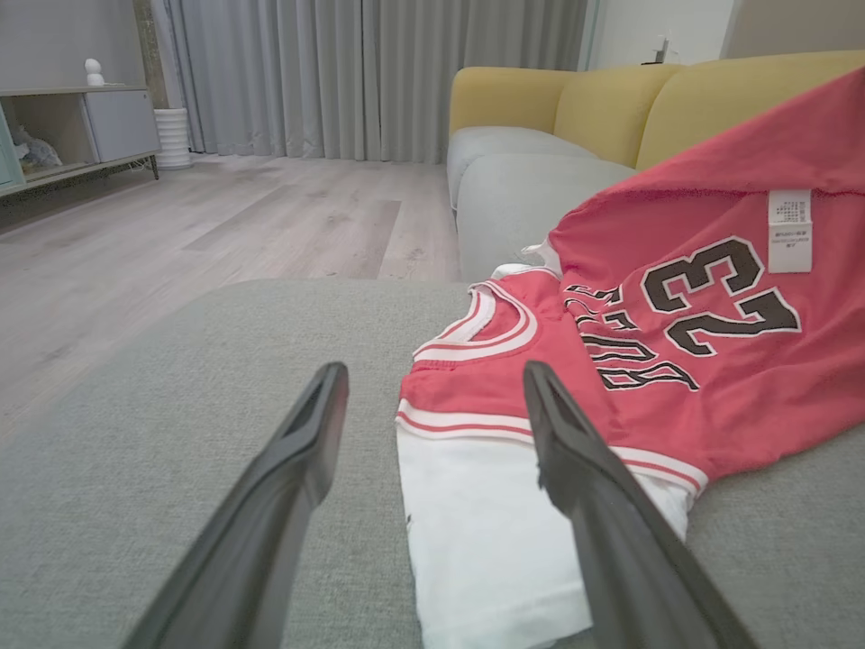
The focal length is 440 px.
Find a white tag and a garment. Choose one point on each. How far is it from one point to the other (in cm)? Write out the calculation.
White tag: pixel (788, 201), depth: about 30.2 cm
Garment: pixel (769, 291), depth: about 30.6 cm
Gap in the image plane: about 6.5 cm
Depth gap = 30.6 - 30.2 = 0.4 cm
Total distance = sqrt(gap in the image plane^2 + depth gap^2) = sqrt(6.5^2 + 0.4^2) = 6.5 cm
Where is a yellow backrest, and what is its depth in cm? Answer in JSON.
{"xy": [608, 95], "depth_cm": 174.2}
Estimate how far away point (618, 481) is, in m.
0.072
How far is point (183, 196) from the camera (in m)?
2.202
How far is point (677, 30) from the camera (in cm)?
182.2
